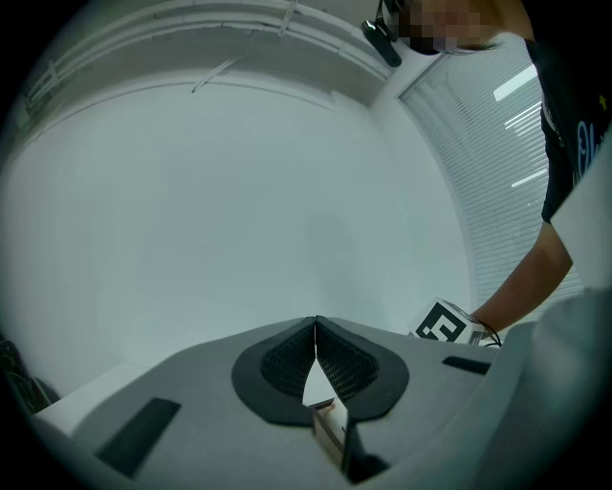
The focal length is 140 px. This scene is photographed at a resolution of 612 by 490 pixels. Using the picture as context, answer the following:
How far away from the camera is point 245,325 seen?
34.4cm

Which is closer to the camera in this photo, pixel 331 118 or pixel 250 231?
pixel 250 231

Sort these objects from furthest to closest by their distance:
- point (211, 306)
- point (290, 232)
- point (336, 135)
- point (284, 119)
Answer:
point (336, 135) → point (284, 119) → point (290, 232) → point (211, 306)

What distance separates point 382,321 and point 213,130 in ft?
3.377

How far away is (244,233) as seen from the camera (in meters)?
0.399

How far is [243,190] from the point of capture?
424mm

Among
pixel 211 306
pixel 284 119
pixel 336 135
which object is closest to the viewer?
pixel 211 306

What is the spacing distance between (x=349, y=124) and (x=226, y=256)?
3.354 feet

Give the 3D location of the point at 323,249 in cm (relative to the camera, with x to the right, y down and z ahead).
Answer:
(5.2, 1.4, 48.0)

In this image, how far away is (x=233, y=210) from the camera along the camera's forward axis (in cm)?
40.1

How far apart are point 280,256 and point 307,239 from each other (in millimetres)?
103

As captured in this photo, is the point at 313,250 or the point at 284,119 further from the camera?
the point at 284,119

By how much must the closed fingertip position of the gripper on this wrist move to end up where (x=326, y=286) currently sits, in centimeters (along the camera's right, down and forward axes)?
(5.1, 8.1, 34.4)

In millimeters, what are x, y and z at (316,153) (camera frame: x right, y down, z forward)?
(39, -405, 576)

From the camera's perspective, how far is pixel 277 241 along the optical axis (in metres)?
0.429

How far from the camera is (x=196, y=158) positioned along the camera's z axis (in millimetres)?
384

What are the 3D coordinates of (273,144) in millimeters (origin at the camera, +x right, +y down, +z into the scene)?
(-142, -410, 507)

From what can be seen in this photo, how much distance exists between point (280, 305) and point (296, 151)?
1.911 ft

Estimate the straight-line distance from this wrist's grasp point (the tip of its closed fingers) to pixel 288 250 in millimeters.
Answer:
335

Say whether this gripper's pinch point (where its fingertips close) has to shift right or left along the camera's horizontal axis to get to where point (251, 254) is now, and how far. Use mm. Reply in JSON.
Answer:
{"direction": "left", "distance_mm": 168}

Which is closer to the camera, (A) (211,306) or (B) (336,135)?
(A) (211,306)

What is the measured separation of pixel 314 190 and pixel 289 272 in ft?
1.021

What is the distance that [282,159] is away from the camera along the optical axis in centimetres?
50.5

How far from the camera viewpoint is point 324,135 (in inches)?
24.87

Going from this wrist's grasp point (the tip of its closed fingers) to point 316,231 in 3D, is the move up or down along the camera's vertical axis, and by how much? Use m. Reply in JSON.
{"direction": "up", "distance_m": 0.101}

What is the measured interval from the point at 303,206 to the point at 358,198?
0.267 m

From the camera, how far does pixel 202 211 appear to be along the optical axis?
36.5 cm
